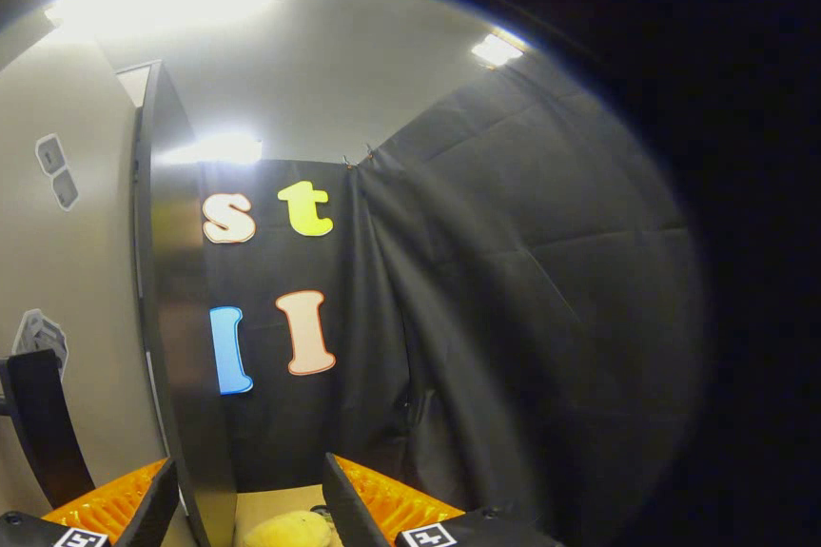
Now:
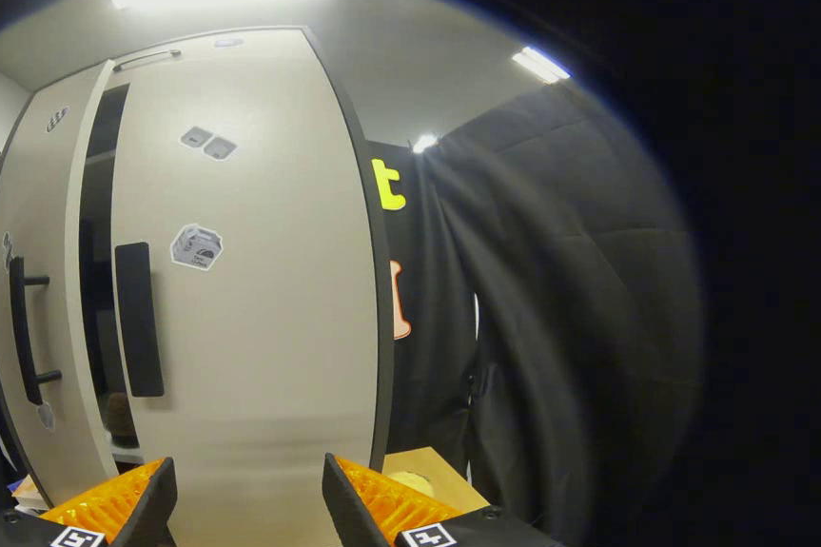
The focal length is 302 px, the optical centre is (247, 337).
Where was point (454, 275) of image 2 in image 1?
[385, 301]
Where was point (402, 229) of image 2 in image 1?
[328, 256]
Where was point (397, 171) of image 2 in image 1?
[325, 192]
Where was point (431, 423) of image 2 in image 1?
[366, 451]
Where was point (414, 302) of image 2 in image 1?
[340, 331]
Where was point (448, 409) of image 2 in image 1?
[382, 438]
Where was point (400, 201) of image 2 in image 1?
[327, 224]
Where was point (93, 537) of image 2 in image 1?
on the gripper
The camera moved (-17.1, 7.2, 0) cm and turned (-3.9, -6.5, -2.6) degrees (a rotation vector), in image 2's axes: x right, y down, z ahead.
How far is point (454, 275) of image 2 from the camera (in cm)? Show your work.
Match in image 1: (385, 301)
Lens distortion: too large to triangulate
Estimated depth ~ 93.8 cm
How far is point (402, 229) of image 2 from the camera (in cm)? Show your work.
Match in image 1: (328, 256)
Lens distortion: too large to triangulate
Estimated depth ~ 101.2 cm
